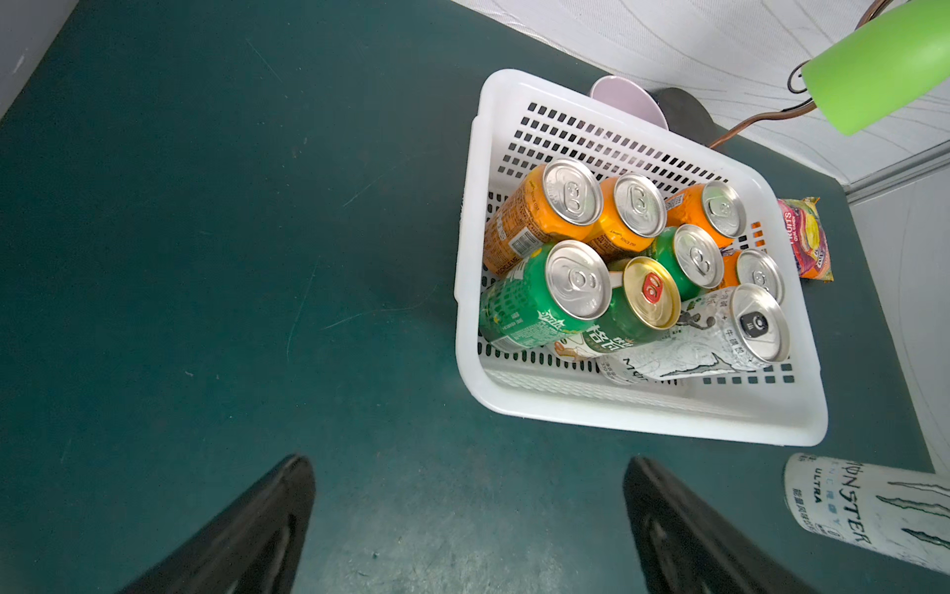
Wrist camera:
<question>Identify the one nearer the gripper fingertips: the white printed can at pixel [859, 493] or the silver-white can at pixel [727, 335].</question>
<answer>the silver-white can</answer>
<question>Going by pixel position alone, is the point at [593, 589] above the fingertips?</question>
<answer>no</answer>
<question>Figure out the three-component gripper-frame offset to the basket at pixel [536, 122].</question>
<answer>6.4 cm right, 7.5 cm up, 29.1 cm forward</answer>
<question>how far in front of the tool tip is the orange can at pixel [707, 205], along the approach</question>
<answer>23.6 cm</answer>
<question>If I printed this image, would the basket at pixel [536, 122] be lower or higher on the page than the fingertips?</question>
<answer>higher</answer>
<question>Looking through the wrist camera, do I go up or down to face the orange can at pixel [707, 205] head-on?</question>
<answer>up</answer>
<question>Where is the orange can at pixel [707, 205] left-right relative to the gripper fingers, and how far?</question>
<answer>21.4 cm right</answer>
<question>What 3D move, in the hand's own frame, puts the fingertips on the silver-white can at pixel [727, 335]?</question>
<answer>17.4 cm right, 4.1 cm down, 12.4 cm forward</answer>
